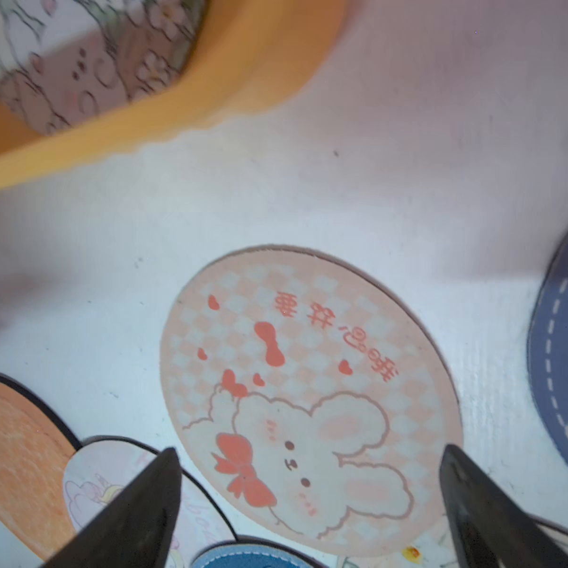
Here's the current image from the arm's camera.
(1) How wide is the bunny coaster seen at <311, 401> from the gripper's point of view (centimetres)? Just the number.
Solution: 18.4
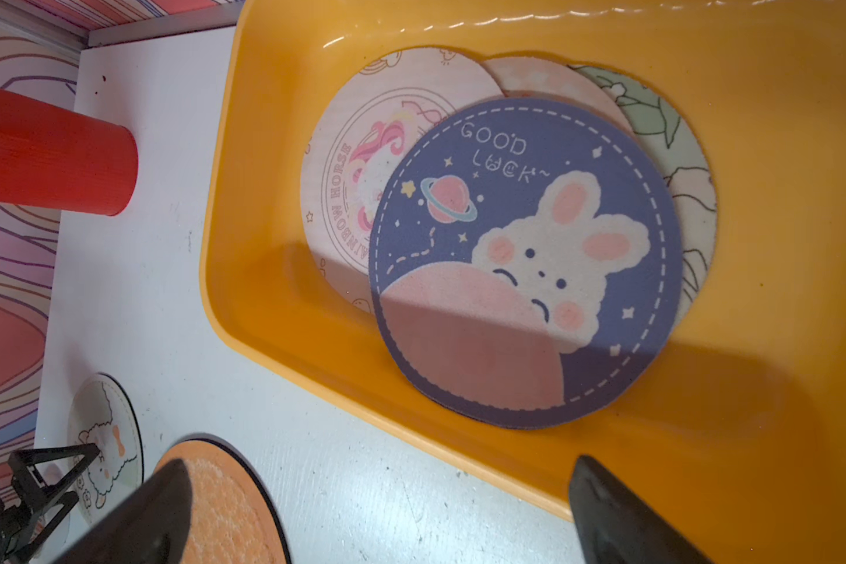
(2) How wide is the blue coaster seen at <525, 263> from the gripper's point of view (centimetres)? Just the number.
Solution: 18.4
